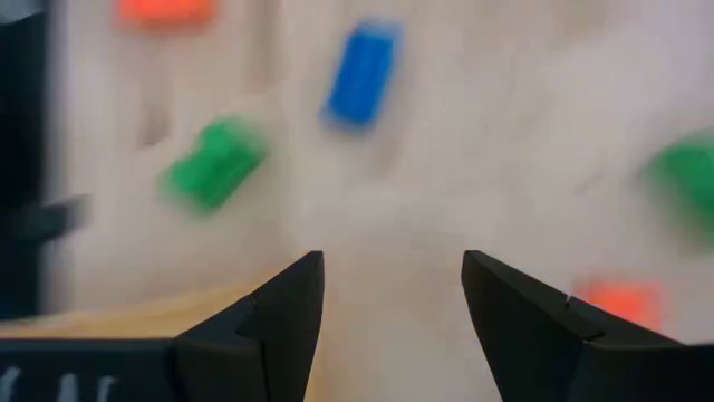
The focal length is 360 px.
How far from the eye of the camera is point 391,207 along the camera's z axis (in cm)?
24.4

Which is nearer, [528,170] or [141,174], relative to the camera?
[528,170]

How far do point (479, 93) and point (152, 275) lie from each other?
26.2 cm

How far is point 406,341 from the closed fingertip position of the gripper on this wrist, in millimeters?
141

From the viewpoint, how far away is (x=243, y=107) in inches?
10.40

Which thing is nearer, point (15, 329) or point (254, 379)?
point (254, 379)

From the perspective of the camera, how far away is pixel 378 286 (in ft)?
0.778

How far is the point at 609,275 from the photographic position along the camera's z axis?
8.84 inches

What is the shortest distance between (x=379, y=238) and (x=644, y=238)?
6.59 inches

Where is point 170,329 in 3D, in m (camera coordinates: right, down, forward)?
(-0.129, 0.086, 0.245)

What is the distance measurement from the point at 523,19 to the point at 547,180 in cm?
11.7

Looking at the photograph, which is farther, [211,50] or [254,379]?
[211,50]

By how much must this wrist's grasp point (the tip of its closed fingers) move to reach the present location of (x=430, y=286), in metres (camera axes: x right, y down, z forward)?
(0.036, 0.035, 0.125)

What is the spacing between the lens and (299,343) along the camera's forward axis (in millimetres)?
77

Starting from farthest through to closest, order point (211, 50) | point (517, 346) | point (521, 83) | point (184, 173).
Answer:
point (211, 50) → point (521, 83) → point (184, 173) → point (517, 346)

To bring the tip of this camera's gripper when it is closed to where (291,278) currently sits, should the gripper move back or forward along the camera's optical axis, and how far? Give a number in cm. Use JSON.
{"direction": "back", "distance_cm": 2.5}

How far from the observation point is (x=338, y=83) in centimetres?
24.0

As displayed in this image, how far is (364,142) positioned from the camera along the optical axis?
252 mm

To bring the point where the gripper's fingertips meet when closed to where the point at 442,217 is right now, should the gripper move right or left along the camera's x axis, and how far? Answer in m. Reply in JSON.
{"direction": "right", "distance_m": 0.045}

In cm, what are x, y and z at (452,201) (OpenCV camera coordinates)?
(6.3, -0.1, 24.0)

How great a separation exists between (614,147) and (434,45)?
0.139m

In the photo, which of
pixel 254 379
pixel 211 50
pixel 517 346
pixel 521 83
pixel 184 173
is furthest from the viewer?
pixel 211 50

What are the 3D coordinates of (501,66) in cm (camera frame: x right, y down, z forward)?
(10.0, -9.6, 25.1)

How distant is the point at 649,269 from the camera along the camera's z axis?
0.223 meters

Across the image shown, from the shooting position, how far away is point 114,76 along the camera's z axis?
0.913ft

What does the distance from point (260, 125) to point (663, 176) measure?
0.892 ft

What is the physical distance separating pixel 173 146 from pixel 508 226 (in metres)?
0.243
